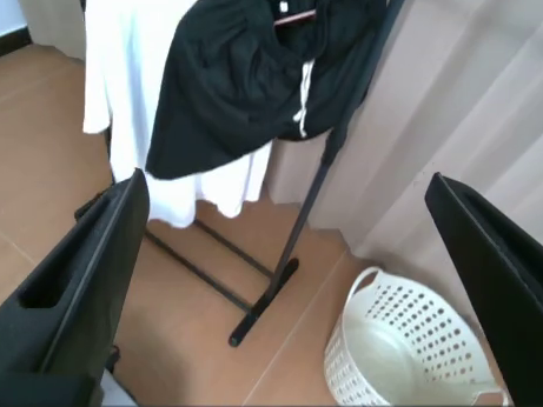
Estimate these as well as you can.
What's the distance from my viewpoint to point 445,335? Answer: roughly 1.251 meters
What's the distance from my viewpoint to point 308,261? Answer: roughly 1.527 meters
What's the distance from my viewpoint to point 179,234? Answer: roughly 1.475 meters
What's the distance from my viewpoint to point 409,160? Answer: roughly 1.185 meters
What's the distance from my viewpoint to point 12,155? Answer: roughly 1.539 meters
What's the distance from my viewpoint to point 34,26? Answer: roughly 1.842 meters
